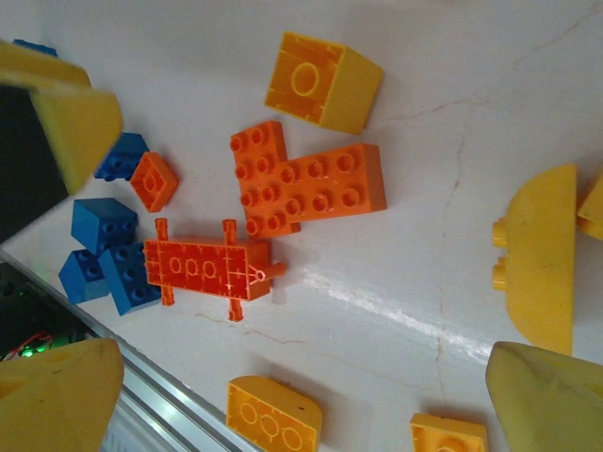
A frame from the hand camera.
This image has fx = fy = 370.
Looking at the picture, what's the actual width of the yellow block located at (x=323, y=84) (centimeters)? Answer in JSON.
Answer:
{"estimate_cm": 3}
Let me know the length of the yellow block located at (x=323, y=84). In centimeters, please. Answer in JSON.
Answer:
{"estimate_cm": 5}
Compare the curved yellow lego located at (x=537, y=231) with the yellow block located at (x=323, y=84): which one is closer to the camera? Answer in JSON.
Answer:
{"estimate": "curved yellow lego"}
